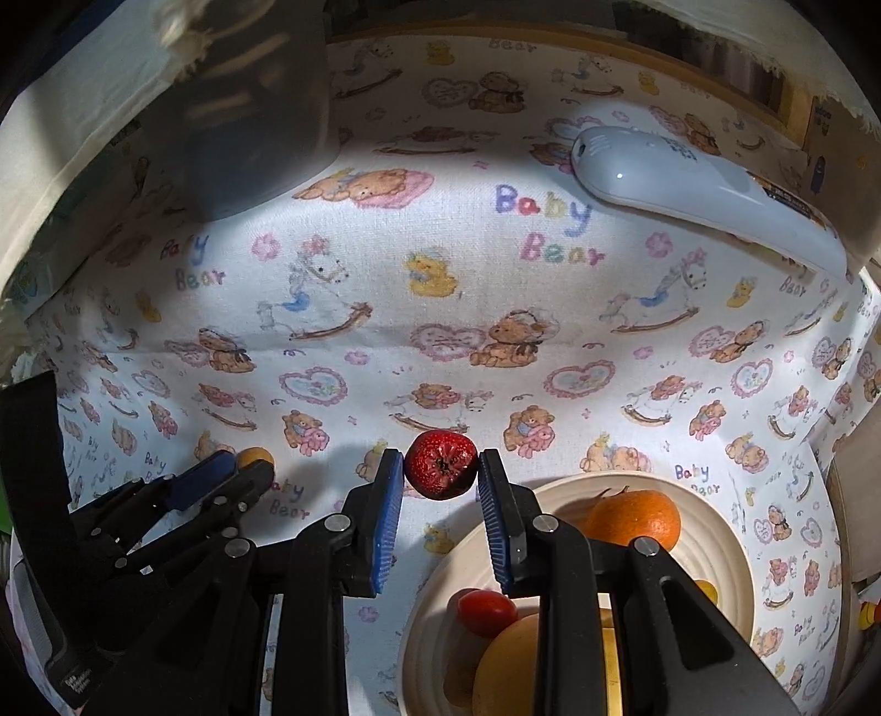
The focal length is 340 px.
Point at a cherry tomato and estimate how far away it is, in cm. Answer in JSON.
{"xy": [487, 605], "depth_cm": 12.3}
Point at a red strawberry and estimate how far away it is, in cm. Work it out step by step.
Position in the image: (440, 466)
Endpoints: (438, 500), (442, 429)
Size in pixels = √((442 − 438)² + (500 − 429)²) = 71 px
Actual size ≈ 2.6 cm
Distance from the camera = focal length × actual size / size in pixels = 340 × 2.6 / 71 = 12.5 cm
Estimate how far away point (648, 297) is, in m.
0.108
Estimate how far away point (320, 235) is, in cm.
9.5
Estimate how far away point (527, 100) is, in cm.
12.9
